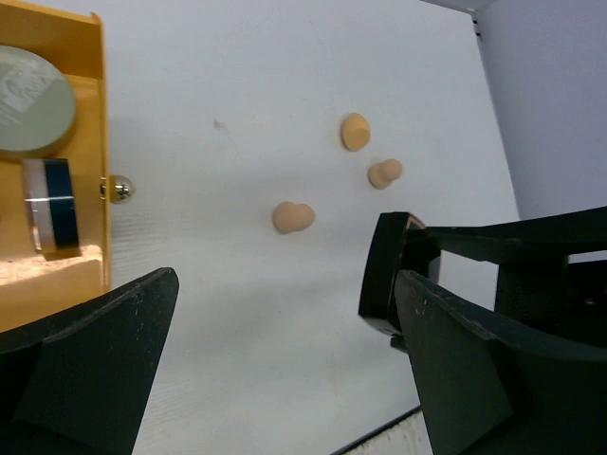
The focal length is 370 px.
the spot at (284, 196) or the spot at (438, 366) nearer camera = the spot at (438, 366)
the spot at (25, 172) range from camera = 0.227 meters
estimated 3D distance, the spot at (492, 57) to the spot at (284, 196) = 0.659 meters
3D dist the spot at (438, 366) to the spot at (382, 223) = 0.109 meters
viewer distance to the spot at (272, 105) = 0.505 meters
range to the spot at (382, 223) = 0.204 meters
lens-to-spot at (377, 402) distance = 0.519 meters
